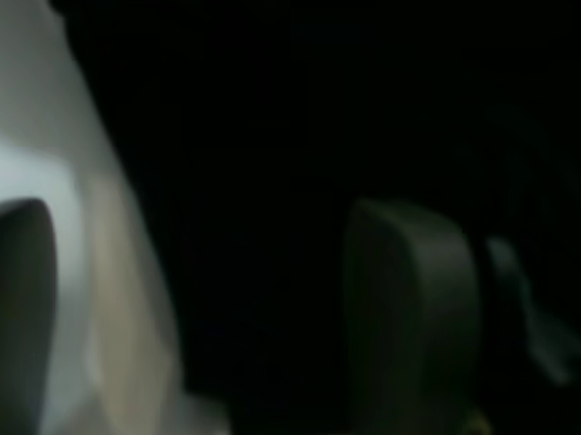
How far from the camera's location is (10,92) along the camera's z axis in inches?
5.34

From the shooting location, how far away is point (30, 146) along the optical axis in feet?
0.44

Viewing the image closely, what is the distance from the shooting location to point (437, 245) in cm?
8.7

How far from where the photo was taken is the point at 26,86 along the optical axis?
136 millimetres

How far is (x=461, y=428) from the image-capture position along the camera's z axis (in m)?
0.09
